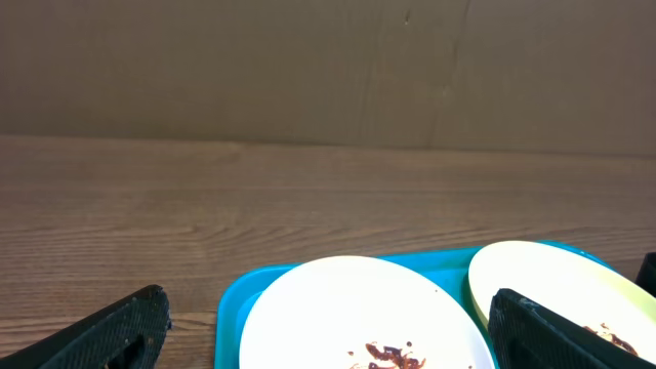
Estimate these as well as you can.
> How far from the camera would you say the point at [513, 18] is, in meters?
approximately 0.542 m
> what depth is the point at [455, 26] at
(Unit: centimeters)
approximately 53.5 cm
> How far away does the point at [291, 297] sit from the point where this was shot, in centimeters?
approximately 28.6 cm
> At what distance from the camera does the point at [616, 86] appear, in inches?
approximately 25.0 in
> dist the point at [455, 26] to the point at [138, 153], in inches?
approximately 21.5 in
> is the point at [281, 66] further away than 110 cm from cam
no
